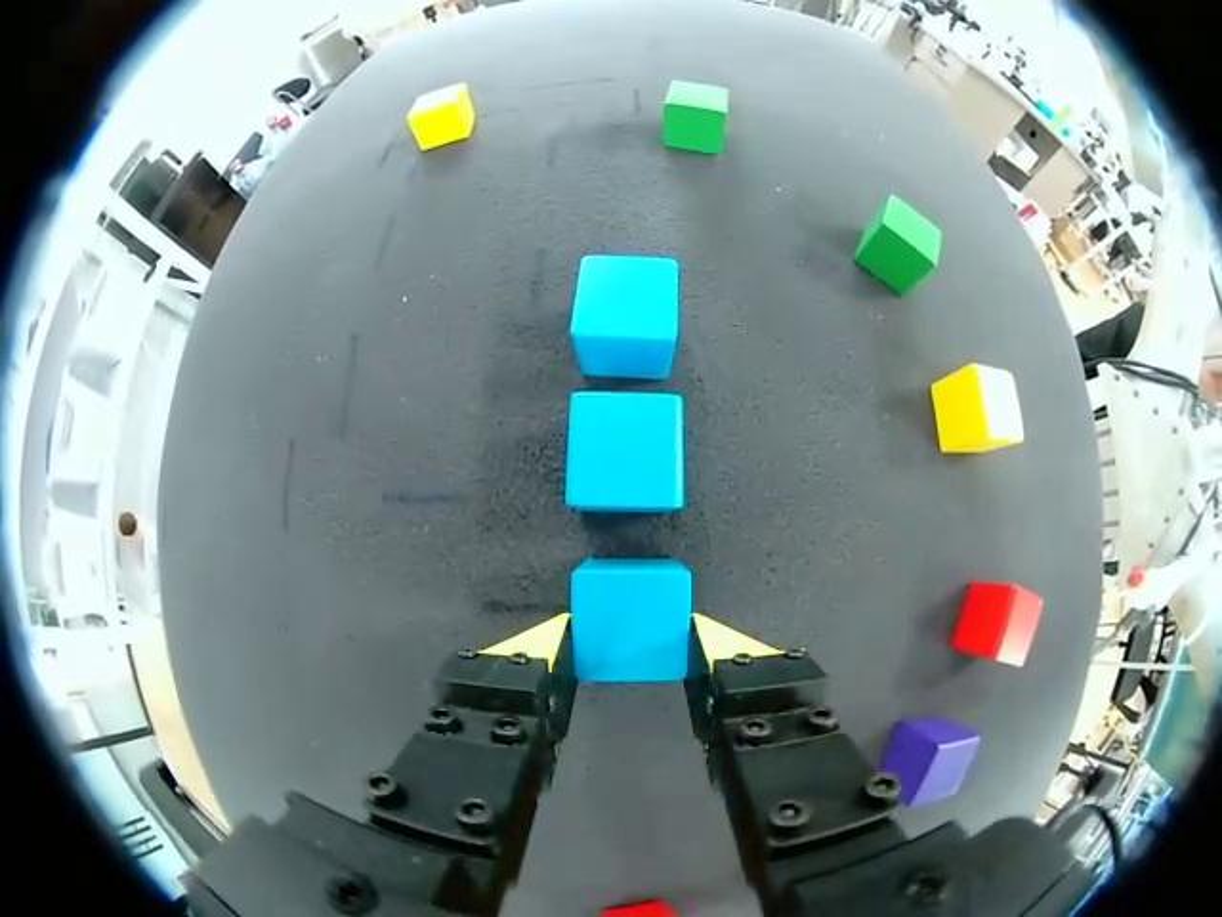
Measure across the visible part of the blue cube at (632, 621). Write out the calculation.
True size ≈ 2.9 cm
Edge pixels: (571, 621), (692, 621)
Size in the image = 692 - 571 = 121 px
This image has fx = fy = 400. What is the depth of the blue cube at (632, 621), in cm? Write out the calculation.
Depth = focal length * true size / size in the image = 400 * 2.9 / 121 = 9.6 cm
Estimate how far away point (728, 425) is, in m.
0.135
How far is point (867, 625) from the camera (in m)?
0.123
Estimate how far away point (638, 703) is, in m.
0.119
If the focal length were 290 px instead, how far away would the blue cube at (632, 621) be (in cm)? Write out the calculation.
Depth = focal length * true size / size in the image = 290 * 2.9 / 121 = 7.0 cm
